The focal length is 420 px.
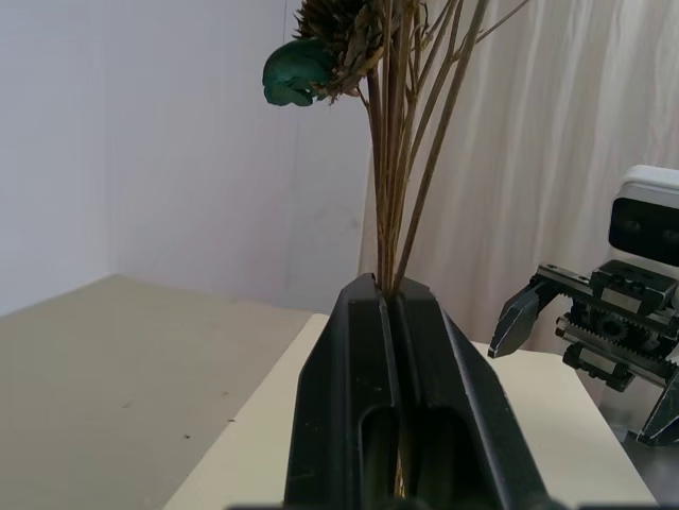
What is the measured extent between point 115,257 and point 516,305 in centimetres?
80.2

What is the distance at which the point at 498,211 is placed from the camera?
3.921 ft

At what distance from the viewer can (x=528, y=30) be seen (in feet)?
3.535

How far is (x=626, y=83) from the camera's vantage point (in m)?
1.055

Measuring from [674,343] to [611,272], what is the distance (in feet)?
0.139

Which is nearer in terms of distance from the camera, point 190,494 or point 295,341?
point 190,494

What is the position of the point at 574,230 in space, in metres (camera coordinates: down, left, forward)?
(-0.077, -0.657, 1.158)

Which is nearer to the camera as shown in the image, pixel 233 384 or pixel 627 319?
pixel 627 319

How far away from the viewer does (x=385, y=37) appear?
82mm

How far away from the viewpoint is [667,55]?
1024mm

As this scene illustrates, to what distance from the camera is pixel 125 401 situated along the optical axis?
0.442m

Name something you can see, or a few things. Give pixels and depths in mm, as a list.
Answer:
- teal ornament (298,71): 96 mm

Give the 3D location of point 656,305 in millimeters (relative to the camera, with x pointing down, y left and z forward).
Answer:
(23, -152, 197)

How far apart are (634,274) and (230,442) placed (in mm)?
354

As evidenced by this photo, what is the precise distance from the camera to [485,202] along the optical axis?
119.9cm

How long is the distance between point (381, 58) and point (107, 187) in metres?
0.833

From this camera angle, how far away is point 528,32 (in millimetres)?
1079

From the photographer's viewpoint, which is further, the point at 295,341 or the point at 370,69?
the point at 295,341
